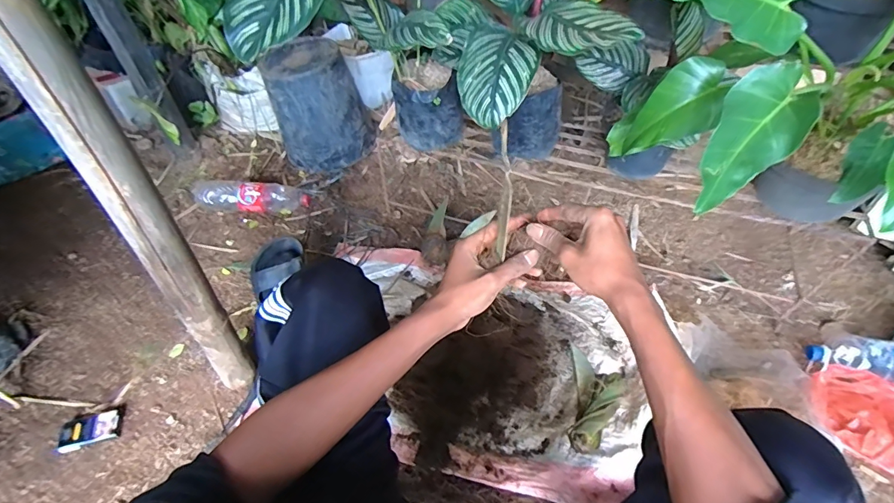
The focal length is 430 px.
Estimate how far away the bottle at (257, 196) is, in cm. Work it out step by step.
Opposite edges: (192, 193), (309, 200)
Physical size ≈ 35.8 cm
Size in the image = √((309 - 192)² + (200 - 193)²) = 117 px
Depth = focal length · physical size / size in the image = 430 · 35.8 / 117 = 131.6 cm
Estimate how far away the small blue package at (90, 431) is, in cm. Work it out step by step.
Opposite edges: (57, 439), (123, 419)
Physical size ≈ 13.3 cm
Size in the image = √((123 - 57)² + (439 - 419)²) = 69 px
Depth = focal length · physical size / size in the image = 430 · 13.3 / 69 = 82.9 cm
